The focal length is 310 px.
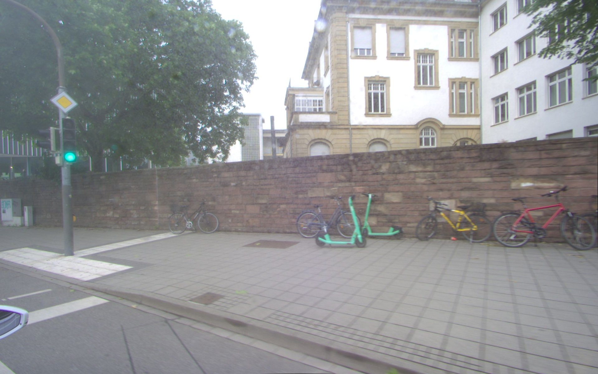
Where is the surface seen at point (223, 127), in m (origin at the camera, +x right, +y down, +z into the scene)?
(-4.89, -3.99, 19.61)

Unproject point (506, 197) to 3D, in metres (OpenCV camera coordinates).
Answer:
(4.84, 0.11, 7.14)

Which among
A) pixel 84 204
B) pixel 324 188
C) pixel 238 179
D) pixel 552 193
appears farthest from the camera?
pixel 84 204

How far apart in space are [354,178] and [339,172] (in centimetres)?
49

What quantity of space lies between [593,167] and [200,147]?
1816 centimetres

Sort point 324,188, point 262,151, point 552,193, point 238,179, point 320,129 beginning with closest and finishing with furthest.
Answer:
point 552,193 → point 324,188 → point 238,179 → point 320,129 → point 262,151

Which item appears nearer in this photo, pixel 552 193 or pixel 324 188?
pixel 552 193

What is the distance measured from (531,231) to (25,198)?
21.2 m

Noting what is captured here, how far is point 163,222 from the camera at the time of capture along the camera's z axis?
11526 millimetres

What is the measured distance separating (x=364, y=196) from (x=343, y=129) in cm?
1593

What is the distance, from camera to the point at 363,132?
2372cm

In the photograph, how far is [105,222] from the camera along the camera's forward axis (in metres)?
13.0

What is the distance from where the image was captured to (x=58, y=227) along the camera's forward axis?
13559 mm

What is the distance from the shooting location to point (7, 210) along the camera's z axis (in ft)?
51.5

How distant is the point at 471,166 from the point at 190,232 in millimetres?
8707

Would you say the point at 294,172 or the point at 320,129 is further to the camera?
the point at 320,129

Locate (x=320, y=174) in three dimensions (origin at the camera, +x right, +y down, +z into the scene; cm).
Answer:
(61, -52, 896)

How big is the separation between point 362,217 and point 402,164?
5.73 feet

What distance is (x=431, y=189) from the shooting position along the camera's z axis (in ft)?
25.6

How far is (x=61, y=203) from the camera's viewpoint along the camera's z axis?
14.3m

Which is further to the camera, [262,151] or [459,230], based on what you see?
[262,151]

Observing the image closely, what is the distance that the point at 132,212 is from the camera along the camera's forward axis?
12.3 m

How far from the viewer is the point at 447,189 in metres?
7.62
